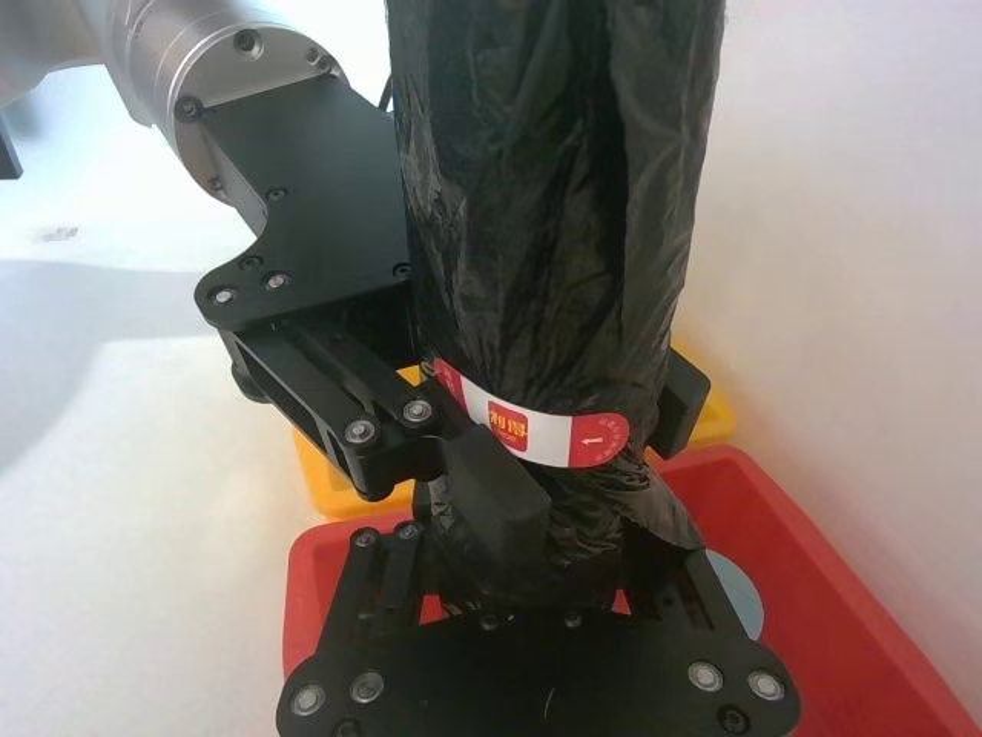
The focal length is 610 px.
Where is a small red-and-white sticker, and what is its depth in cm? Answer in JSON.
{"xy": [585, 441], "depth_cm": 10.9}
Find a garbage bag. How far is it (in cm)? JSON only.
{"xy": [554, 115], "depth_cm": 7.6}
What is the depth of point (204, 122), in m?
0.16
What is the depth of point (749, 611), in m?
0.23
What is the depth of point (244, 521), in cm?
34.0
